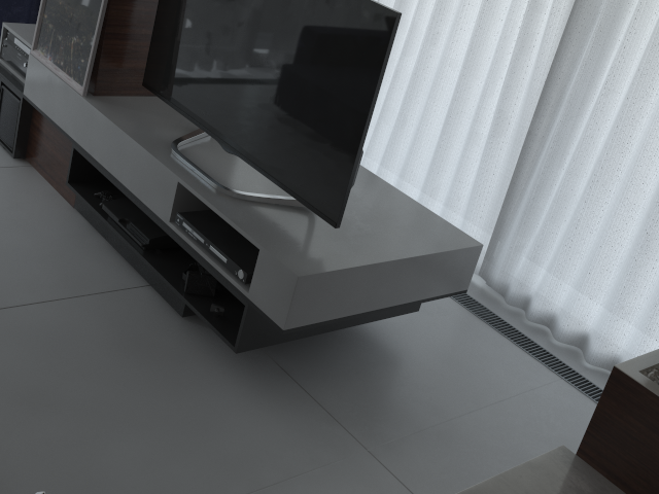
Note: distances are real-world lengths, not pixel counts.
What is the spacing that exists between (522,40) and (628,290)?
1.13 meters

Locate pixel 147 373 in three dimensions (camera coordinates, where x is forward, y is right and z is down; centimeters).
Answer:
(295, -58, 40)

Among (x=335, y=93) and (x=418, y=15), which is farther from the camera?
(x=418, y=15)

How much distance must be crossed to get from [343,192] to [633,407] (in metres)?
1.33

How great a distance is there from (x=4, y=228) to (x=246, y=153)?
41.6 inches

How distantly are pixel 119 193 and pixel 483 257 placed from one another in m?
1.64

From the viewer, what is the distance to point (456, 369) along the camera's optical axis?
345cm

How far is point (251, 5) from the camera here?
9.98 feet

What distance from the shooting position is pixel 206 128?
130 inches

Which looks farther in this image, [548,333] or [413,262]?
[548,333]

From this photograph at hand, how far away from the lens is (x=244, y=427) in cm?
283

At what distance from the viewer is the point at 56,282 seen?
3276 millimetres

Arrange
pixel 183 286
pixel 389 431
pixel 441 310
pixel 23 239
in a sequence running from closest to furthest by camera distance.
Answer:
pixel 389 431 → pixel 183 286 → pixel 23 239 → pixel 441 310

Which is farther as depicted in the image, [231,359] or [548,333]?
[548,333]

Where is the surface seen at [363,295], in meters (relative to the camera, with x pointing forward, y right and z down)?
(2.95, 0.11, 0.16)

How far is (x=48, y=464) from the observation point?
8.15 ft

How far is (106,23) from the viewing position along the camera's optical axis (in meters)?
3.47

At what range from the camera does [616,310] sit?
362cm

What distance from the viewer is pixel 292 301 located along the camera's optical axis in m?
2.73

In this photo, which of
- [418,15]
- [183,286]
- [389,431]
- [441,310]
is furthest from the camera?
[418,15]

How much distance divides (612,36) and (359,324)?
151 cm

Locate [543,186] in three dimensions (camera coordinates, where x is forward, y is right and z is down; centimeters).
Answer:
(381, 90, -25)

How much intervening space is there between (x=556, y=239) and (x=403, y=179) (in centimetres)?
89
